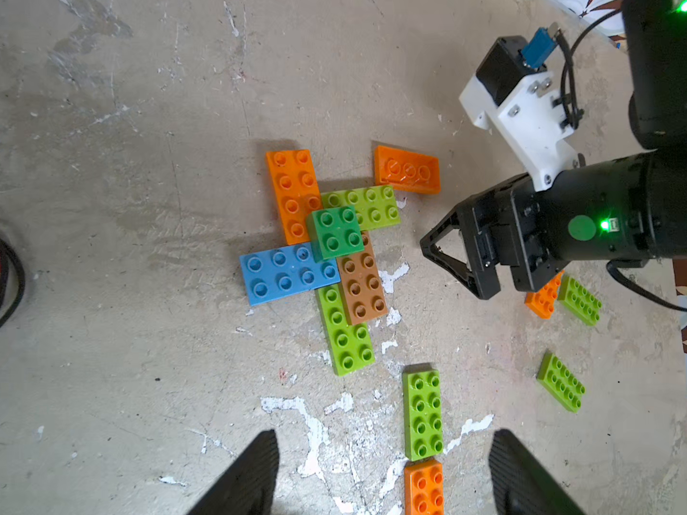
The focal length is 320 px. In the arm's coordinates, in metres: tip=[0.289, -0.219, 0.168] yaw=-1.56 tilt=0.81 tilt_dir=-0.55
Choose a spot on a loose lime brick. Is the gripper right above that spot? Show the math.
Loose lime brick: pixel (423, 413)
Spot straight below the gripper: (282, 381)
Error right in the picture ≈ 0.114 m
Error up in the picture ≈ -0.030 m
Picture right, in the arm's axes = (cos(yaw), sin(yaw)) = (cos(-1.56), sin(-1.56)) = (0.011, -1.000)
Picture up, in the arm's axes = (-sin(yaw), cos(yaw)) = (1.000, 0.011)
Move = error right × picture right + error up × picture up = 0.114 × (0.011, -1.000) + (-0.030) × (1.000, 0.011) = (-0.029, -0.114) m
Goal = tip + move = (0.289, -0.219) + (-0.029, -0.114) = (0.260, -0.333) m
Distance to move = √((-0.029)² + (-0.114)²) = 0.118 m
Lined up (within 0.02 m)? 0.118 ≥ 0.02, so no
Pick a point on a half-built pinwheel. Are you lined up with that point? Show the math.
Half-built pinwheel: pixel (331, 233)
Spot straight below the gripper: (282, 381)
Error right in the picture ≈ 0.019 m
Error up in the picture ≈ 0.094 m
Picture right, in the arm's axes = (cos(yaw), sin(yaw)) = (cos(-1.56), sin(-1.56)) = (0.011, -1.000)
Picture up, in the arm's axes = (-sin(yaw), cos(yaw)) = (1.000, 0.011)
Move = error right × picture right + error up × picture up = 0.019 × (0.011, -1.000) + 0.094 × (1.000, 0.011) = (0.094, -0.018) m
Goal = tip + move = (0.289, -0.219) + (0.094, -0.018) = (0.383, -0.237) m
Distance to move = √(0.094² + (-0.018)²) = 0.096 m
Lined up (within 0.02 m)? 0.096 ≥ 0.02, so no
